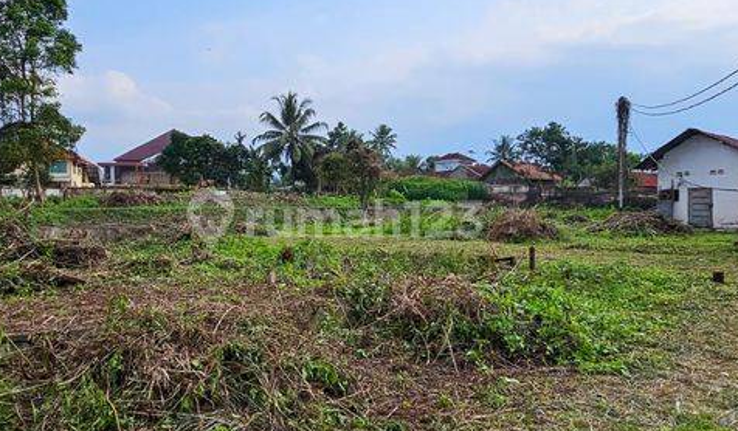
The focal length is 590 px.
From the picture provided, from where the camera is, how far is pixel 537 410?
3761 millimetres

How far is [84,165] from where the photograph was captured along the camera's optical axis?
43.4 meters

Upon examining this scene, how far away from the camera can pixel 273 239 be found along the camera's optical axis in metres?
13.3

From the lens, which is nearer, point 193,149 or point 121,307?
point 121,307

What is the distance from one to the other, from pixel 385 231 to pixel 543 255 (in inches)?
228

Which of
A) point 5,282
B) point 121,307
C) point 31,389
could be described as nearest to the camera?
point 31,389

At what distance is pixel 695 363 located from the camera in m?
4.84

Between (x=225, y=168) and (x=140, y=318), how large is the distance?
34773mm

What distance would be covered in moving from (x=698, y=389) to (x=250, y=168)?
3458 cm

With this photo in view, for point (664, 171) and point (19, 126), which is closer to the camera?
point (19, 126)

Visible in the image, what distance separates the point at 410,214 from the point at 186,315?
17.7 meters

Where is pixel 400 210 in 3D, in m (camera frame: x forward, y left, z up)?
(23.63, -1.24, 0.21)

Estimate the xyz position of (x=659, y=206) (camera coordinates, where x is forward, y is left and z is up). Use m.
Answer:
(24.17, -11.55, 0.33)

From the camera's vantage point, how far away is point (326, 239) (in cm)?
1427

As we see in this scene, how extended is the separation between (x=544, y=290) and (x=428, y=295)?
184cm

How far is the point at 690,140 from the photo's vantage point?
23544mm

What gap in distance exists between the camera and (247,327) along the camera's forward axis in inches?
159

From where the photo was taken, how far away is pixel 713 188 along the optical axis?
73.2ft

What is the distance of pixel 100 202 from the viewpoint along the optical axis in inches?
843

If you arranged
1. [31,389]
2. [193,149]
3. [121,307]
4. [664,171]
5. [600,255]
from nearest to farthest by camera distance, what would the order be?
[31,389] → [121,307] → [600,255] → [664,171] → [193,149]

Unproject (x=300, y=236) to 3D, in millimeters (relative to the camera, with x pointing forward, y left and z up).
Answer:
(15143, 1805, -547)

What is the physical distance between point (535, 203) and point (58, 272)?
25.3 meters
